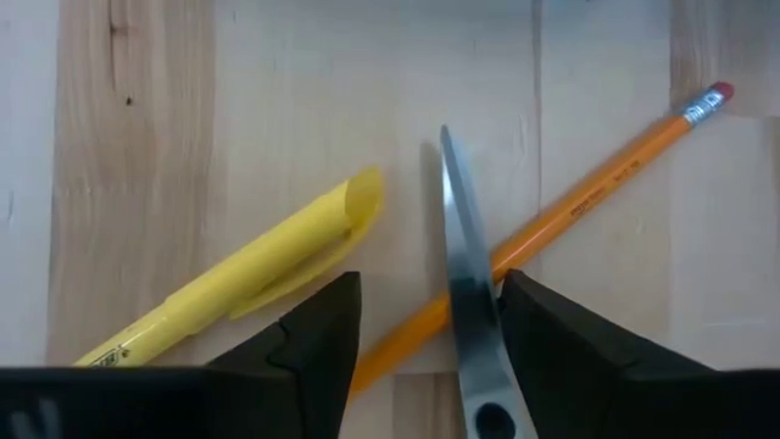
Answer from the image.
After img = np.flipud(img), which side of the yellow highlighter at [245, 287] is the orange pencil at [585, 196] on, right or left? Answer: right
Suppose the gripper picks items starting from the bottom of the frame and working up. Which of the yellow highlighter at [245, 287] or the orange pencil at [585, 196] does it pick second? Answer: the orange pencil
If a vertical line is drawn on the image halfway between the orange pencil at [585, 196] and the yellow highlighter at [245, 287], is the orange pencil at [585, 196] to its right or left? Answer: right
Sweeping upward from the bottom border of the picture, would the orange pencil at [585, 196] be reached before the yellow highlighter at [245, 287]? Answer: no
